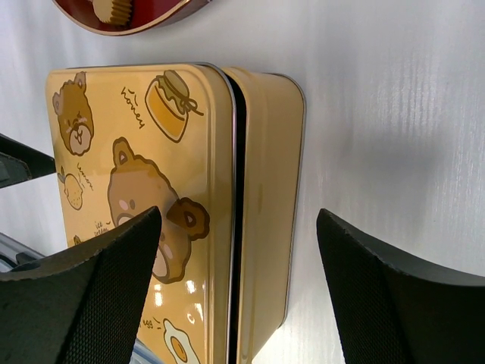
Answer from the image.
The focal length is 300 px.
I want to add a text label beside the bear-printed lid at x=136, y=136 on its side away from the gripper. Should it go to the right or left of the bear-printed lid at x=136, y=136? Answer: Left
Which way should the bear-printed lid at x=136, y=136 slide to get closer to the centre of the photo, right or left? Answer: Right
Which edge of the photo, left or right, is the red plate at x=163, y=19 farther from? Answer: Right
